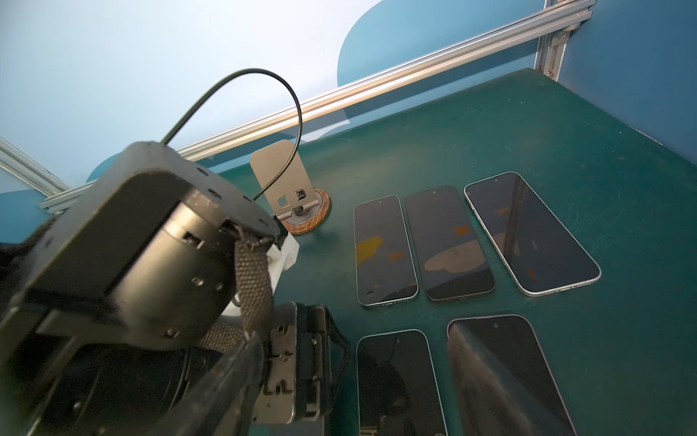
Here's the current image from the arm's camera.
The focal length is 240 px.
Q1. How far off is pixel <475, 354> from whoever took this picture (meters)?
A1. It's roughly 0.076 m from the lens.

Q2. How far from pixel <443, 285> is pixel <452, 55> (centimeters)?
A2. Somewhere around 38.5 cm.

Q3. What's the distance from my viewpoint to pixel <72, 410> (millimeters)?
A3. Around 91 mm.

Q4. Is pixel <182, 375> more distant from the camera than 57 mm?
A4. Yep.

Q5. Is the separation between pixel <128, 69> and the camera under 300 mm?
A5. Nope.

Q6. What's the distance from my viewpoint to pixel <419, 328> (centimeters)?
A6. About 24.8 cm from the camera.

